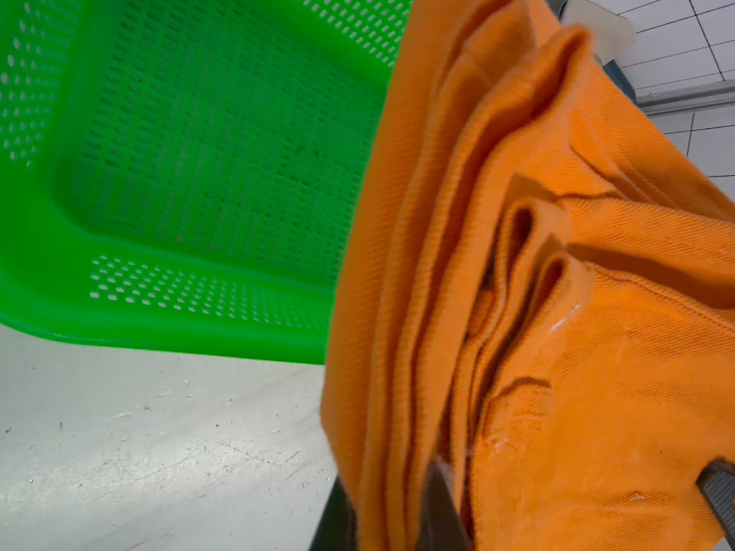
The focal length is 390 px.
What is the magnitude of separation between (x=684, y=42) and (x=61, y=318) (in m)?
0.812

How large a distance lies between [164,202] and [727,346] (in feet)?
1.066

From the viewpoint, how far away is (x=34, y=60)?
174 millimetres

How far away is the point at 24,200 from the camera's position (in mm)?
192

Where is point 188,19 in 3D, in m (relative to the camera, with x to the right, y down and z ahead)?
(-0.119, -0.161, 0.253)

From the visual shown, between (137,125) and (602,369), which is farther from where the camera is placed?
(137,125)

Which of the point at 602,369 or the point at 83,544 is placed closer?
the point at 602,369

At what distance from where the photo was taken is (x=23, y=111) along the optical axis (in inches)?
6.97

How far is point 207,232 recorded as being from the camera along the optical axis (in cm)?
28.1

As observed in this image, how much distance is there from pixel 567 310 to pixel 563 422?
2.13 inches

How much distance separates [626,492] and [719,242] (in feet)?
0.386

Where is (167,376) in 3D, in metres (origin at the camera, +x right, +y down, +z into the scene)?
(-0.148, 0.069, 0.296)

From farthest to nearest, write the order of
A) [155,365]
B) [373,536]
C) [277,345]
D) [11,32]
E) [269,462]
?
1. [269,462]
2. [155,365]
3. [277,345]
4. [11,32]
5. [373,536]

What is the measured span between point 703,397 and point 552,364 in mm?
108

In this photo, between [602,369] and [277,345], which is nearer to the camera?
[602,369]

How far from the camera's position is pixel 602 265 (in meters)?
0.159

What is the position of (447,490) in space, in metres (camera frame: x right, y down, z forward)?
(0.015, 0.036, 0.073)

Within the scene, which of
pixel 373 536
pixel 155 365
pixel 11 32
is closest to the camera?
pixel 373 536

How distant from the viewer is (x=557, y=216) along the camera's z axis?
0.137 meters

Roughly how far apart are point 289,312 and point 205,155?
0.120 meters

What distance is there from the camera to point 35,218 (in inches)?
7.84

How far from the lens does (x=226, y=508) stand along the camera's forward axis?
342mm

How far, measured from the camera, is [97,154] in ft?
0.776
